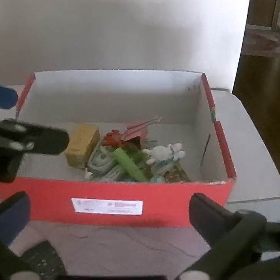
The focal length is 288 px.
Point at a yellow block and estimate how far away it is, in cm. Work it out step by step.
Position in the image: (82, 142)
Opposite edges: (69, 165), (91, 124)
Size in pixels = sqrt((91 - 69)**2 + (165 - 124)**2) = 47 px
Real size ~ 7.2 cm
Depth = focal length * real size / size in pixels = 288 * 7.2 / 47 = 44.1 cm
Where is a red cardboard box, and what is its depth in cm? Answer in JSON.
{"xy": [113, 206], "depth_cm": 31.0}
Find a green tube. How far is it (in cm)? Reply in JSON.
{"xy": [128, 163], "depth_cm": 38.5}
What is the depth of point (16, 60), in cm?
124.2
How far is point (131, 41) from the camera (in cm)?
117.2
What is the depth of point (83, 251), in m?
0.327
